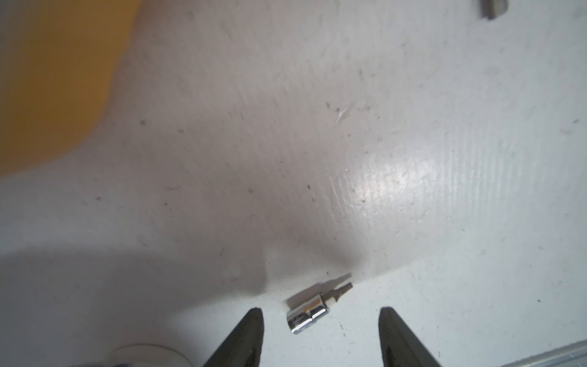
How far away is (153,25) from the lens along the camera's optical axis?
6.1 centimetres

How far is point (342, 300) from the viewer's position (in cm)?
11.3

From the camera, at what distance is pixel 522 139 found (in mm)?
87

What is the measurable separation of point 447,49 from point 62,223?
156 millimetres

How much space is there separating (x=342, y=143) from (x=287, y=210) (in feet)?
0.113

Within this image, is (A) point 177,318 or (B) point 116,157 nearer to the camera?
(B) point 116,157

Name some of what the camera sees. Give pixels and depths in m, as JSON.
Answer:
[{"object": "white desktop", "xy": [412, 158], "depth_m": 0.086}]

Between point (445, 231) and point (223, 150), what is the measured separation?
108mm

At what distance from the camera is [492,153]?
0.088 m

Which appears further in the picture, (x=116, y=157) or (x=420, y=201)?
(x=420, y=201)

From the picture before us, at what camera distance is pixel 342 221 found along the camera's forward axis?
94mm

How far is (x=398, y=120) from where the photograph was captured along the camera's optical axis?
0.079 metres

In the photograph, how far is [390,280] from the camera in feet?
0.364

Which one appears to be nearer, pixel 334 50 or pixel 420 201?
pixel 334 50

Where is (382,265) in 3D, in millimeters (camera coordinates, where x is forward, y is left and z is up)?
(106, -41, -36)

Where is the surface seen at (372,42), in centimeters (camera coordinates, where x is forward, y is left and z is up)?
(6.8, -2.3, 4.6)

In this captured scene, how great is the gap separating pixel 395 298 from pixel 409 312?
1.7cm

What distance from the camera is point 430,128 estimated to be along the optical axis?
8.1 centimetres
